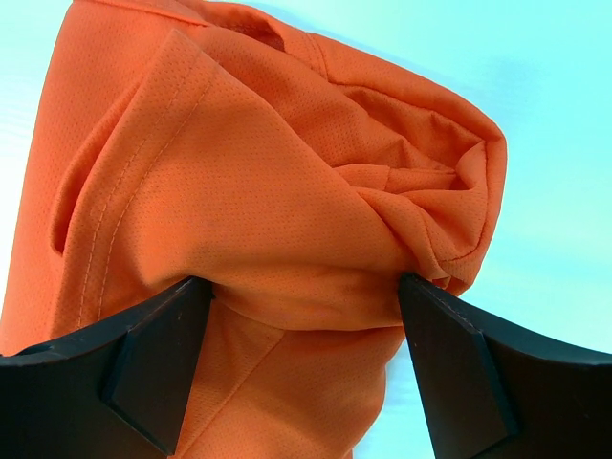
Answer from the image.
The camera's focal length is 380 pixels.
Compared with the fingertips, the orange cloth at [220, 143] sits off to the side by 3 centimeters left.
